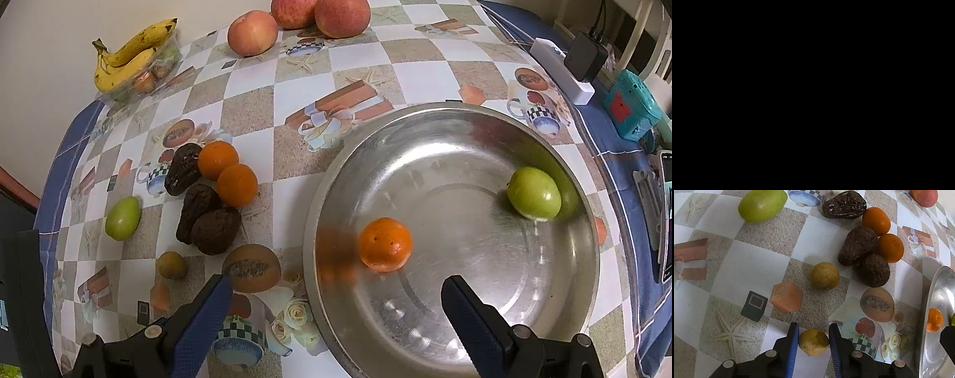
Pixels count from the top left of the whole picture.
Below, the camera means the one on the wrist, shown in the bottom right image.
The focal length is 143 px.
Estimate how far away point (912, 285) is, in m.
0.170
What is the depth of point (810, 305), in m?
0.133
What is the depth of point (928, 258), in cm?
19.1
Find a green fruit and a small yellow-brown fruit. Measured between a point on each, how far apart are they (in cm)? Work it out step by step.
Green fruit: at (763, 203), depth ~ 11.0 cm
Small yellow-brown fruit: at (813, 342), depth ~ 11.1 cm
Offset across the image ~ 13.1 cm
Depth offset = 11.1 - 11.0 = 0.1 cm
Straight-line distance = sqrt(offset across the image**2 + depth offset**2) = sqrt(13.1**2 + 0.1**2) = 13.1 cm
